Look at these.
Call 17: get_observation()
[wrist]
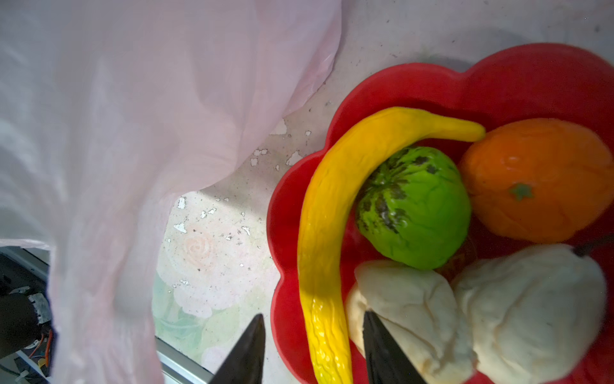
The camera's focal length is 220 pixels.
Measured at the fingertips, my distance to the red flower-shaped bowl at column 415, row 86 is 14.0 centimetres.
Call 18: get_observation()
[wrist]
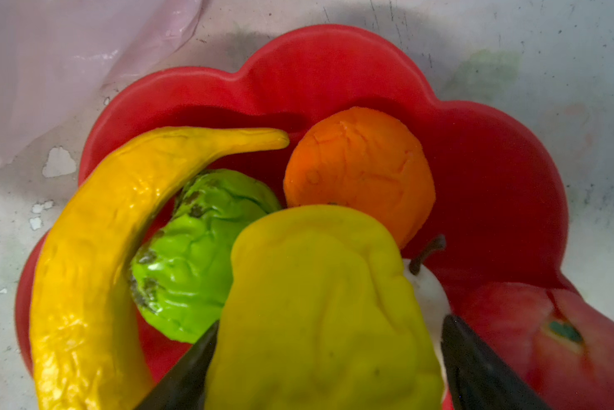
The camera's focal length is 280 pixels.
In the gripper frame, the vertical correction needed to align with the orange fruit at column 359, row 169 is 3.9 centimetres up.
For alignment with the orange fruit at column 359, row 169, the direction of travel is right.
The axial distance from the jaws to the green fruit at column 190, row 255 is 1.6 centimetres.
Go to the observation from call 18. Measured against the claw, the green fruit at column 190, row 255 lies left.
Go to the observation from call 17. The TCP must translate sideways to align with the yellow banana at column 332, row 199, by 1.3 centimetres right.
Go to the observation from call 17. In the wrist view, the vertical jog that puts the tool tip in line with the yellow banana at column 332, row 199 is 3.3 centimetres up.
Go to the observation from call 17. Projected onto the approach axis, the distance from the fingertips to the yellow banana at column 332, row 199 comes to 4.7 centimetres.
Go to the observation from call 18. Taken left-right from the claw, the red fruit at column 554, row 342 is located 7.5 centimetres right.
